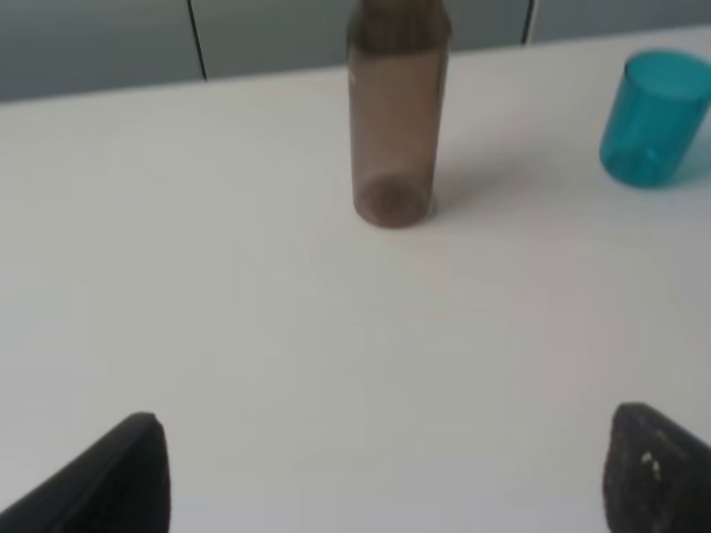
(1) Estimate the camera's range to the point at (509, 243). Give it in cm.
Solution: 46.4 cm
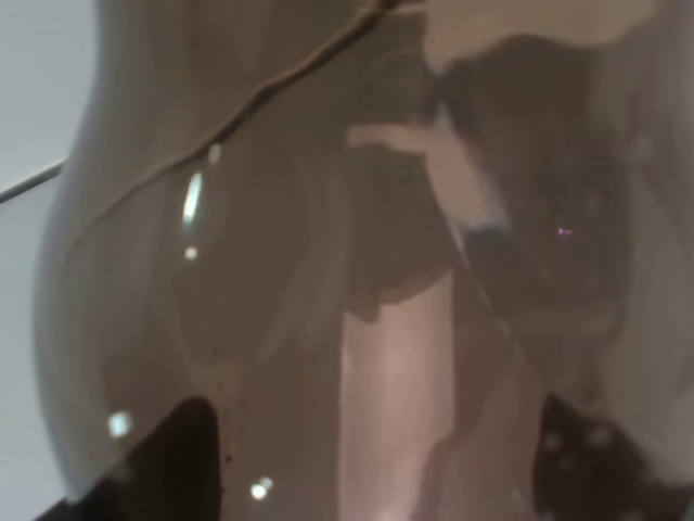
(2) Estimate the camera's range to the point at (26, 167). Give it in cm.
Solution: 33.5 cm
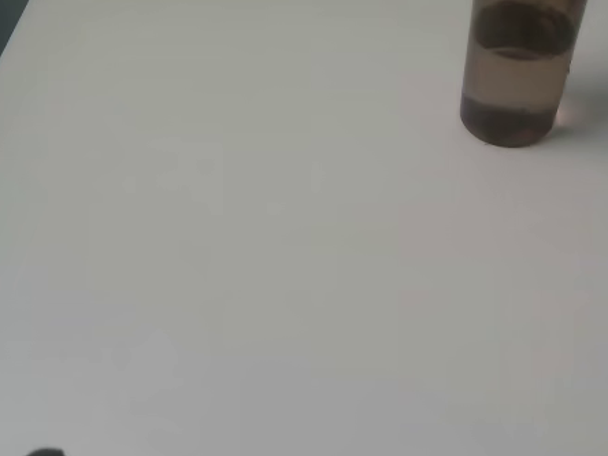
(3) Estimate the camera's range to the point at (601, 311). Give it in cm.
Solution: 38.6 cm
